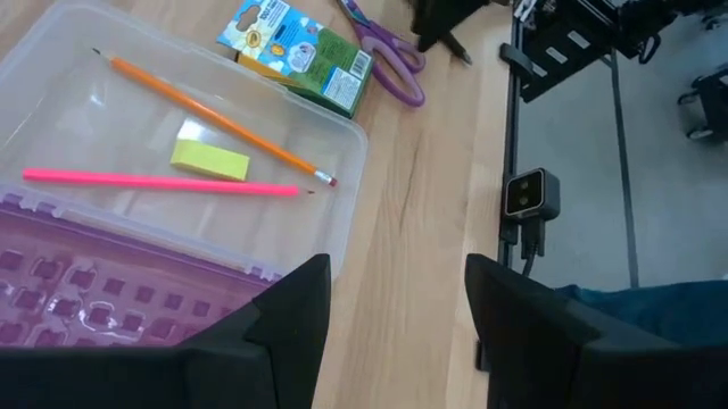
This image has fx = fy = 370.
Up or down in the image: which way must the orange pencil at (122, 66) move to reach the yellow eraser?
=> Down
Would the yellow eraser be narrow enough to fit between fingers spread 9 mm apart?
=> No
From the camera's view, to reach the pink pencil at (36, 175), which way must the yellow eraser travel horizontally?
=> Left
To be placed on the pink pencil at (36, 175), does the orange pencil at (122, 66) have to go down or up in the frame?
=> Down
